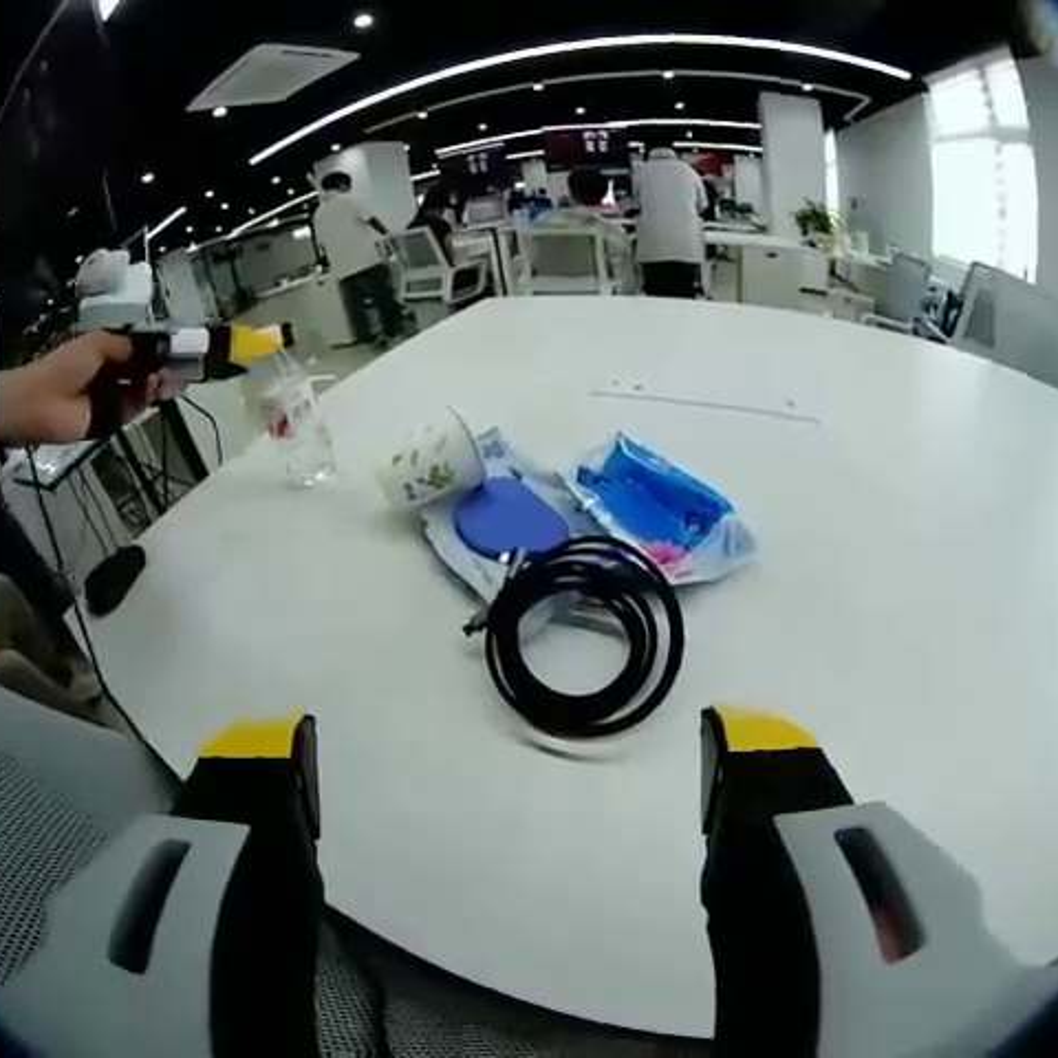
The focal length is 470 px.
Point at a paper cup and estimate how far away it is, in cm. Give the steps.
Location: (437, 463)
Edges: (385, 486), (472, 443)
Size in pixels = sqrt((472 - 385)^2 + (486 - 443)^2) = 97 px
Real size: about 7.7 cm
Distance = focal length * real size / size in pixels = 470 * 7.7 / 97 = 37.3 cm
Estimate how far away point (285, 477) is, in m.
0.514
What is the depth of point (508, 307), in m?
1.052
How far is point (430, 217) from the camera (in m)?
2.551
